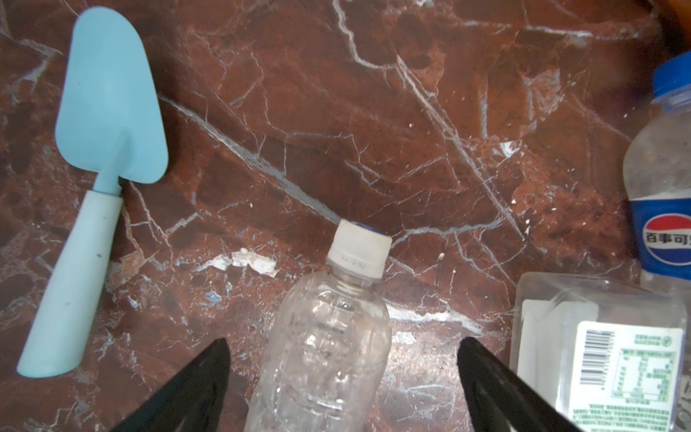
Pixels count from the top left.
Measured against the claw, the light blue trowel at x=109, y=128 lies left.
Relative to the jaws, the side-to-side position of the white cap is 8 millimeters to the right.
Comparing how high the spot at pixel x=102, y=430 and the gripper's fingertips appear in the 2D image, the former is lower.
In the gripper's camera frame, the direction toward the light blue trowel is up.
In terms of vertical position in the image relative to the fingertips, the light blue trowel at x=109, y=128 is further up.
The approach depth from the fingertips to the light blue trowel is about 102 millimeters.
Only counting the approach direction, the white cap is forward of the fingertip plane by 37 millimeters.
